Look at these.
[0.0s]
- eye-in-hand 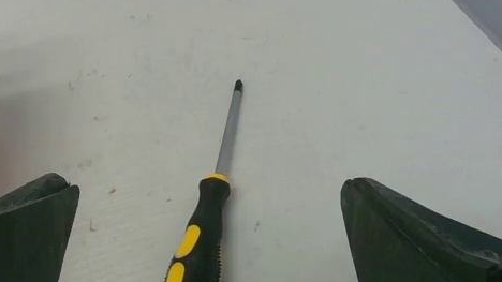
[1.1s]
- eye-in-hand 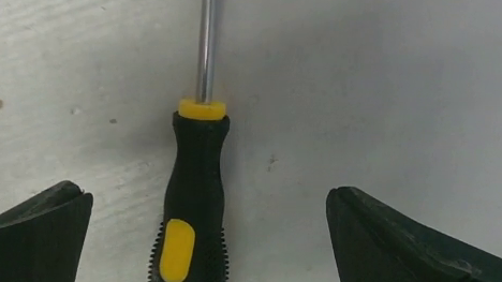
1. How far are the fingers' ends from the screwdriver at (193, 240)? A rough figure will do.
1 inch, roughly.
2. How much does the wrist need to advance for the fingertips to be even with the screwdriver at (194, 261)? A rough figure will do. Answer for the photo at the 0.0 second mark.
1 inch along the approach axis.
